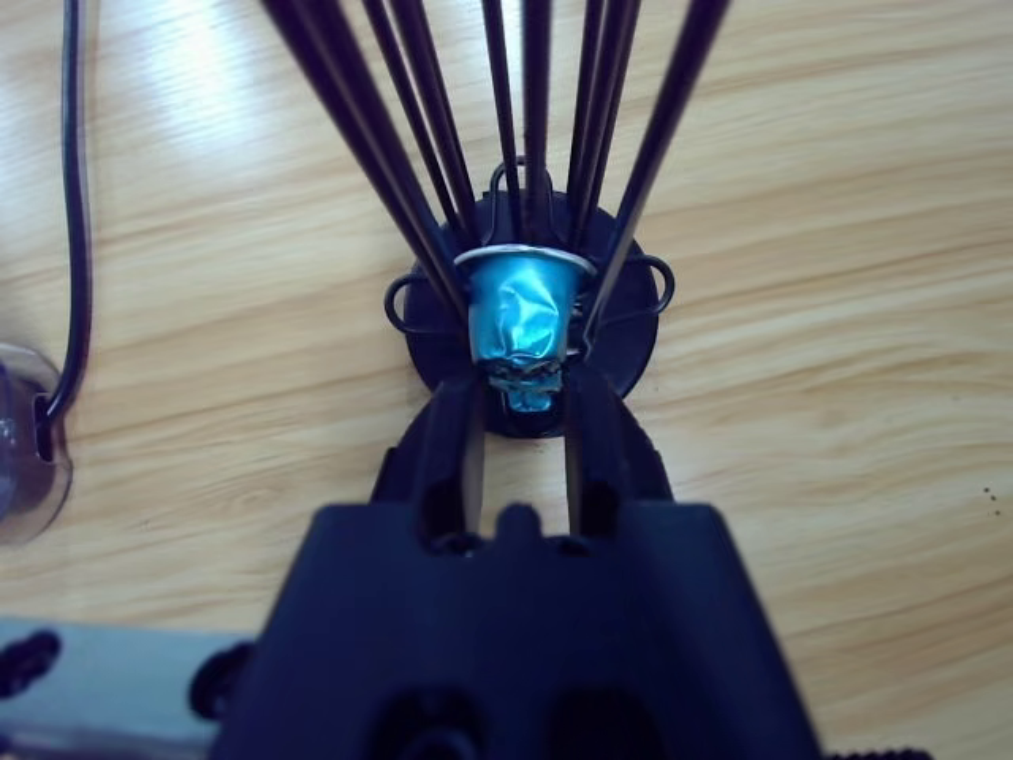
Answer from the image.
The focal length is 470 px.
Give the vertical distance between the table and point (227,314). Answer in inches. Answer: 0.0 in
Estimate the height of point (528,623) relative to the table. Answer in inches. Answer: 6.1 in
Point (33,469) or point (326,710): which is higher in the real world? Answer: Point (326,710)
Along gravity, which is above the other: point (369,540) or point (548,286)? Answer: Point (369,540)
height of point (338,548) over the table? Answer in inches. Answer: 5.9 in
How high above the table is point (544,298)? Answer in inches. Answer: 3.9 in
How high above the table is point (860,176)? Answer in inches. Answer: 0.0 in
